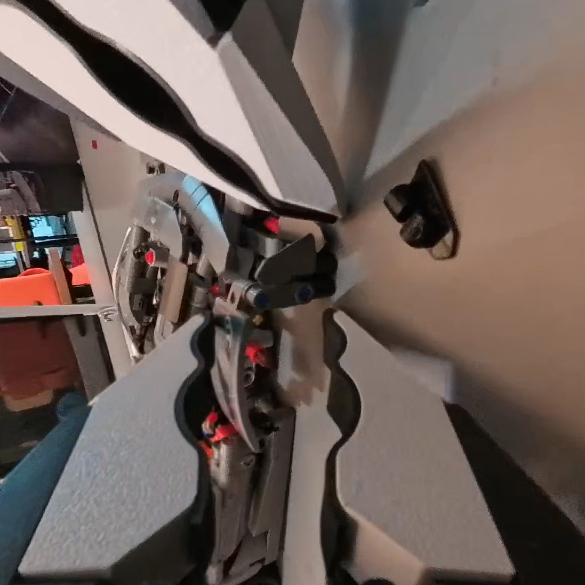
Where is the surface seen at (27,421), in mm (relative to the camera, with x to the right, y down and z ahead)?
(-851, 426, 1278)

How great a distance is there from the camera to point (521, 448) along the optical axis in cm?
10.1

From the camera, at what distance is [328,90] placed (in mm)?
144

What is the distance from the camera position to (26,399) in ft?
4.169

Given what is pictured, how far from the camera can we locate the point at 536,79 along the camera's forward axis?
9.3 centimetres

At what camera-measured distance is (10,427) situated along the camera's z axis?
4.053 feet

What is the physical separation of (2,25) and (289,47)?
0.066 meters

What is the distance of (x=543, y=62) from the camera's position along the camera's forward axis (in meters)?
0.092

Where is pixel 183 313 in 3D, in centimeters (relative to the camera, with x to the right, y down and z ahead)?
(-4.3, 1.1, 16.7)

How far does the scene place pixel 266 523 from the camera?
0.662ft

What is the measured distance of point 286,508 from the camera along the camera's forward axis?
0.210m

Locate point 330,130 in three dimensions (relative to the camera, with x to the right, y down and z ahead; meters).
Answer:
(0.011, -0.047, 0.145)

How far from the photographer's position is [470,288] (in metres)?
0.109
